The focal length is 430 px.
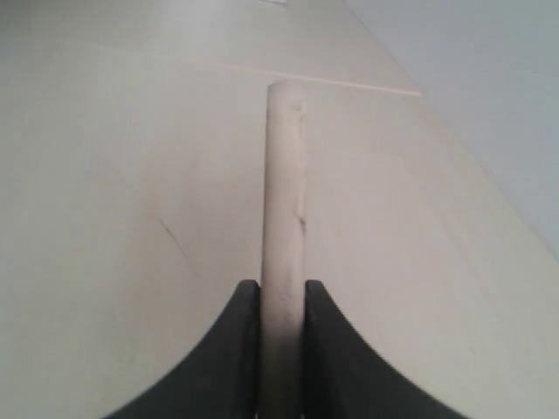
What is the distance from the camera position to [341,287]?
1.063ft

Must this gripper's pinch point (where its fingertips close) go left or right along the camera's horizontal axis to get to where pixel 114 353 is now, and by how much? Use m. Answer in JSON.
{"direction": "left", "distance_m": 0.095}

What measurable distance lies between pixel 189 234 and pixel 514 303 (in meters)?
0.265

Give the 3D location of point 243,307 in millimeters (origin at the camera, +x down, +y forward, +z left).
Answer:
(26, 99, 8)

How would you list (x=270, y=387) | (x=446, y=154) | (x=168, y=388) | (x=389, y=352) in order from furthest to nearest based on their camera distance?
(x=446, y=154), (x=389, y=352), (x=270, y=387), (x=168, y=388)

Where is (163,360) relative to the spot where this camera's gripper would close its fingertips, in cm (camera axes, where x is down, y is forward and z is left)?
(6.4, 13.1, 6.8)

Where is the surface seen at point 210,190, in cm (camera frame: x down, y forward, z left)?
(-0.2, 38.7, 6.0)

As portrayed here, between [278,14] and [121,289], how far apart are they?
763mm

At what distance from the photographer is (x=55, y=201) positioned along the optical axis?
34.0 centimetres

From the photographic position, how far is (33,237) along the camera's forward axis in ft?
1.004

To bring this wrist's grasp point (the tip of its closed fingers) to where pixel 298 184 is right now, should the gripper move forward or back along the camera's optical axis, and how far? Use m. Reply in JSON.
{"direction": "back", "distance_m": 0.019}

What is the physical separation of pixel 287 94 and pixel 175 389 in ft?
0.224

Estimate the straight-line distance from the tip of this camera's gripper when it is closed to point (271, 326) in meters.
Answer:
0.025

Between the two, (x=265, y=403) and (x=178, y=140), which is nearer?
(x=265, y=403)

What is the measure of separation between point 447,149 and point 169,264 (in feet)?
1.275

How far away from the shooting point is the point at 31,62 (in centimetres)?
52.2

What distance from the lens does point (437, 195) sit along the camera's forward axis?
0.454 meters

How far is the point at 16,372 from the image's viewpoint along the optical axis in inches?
9.06

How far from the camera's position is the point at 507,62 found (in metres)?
0.504

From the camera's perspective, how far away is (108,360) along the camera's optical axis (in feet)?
0.805

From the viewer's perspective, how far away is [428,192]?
45.6cm

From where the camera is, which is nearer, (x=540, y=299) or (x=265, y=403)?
(x=265, y=403)

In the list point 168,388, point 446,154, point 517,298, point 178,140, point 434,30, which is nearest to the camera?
point 168,388

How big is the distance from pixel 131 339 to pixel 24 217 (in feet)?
0.444

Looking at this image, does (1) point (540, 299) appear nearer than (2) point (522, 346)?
No

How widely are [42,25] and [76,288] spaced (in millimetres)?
499

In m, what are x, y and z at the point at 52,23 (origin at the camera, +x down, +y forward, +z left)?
(-0.249, 0.636, 0.329)
